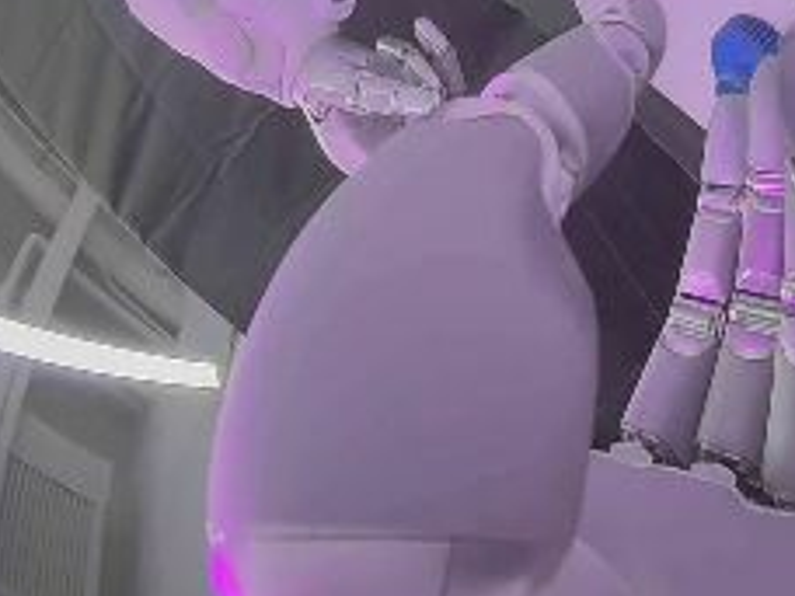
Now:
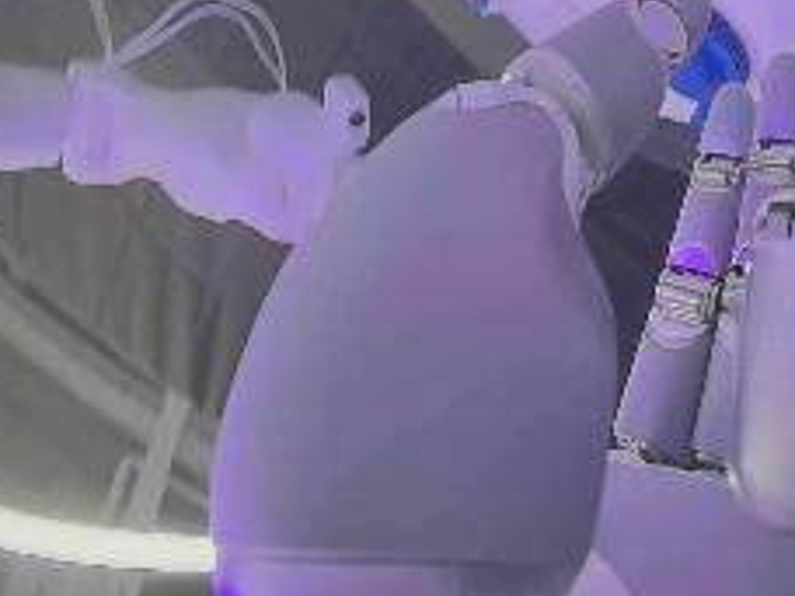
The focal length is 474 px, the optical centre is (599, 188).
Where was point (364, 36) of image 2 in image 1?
out of view
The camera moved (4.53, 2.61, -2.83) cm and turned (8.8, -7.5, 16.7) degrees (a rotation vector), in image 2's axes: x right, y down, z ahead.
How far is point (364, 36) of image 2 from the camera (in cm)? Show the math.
Same point in image 1: out of view, so can't triangulate
Estimated depth ≈ 102.2 cm
